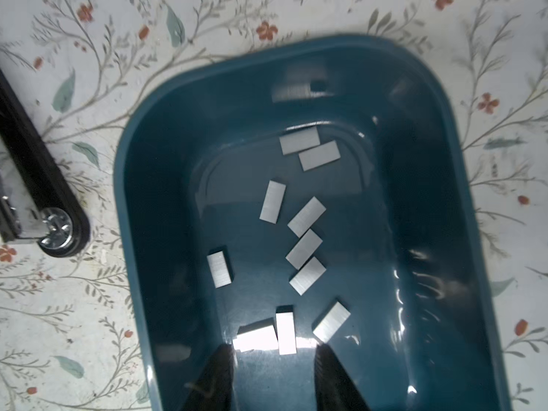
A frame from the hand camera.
Prompt: distance from fingertips to the teal tray at [125, 173]?
Response: 10.3 cm

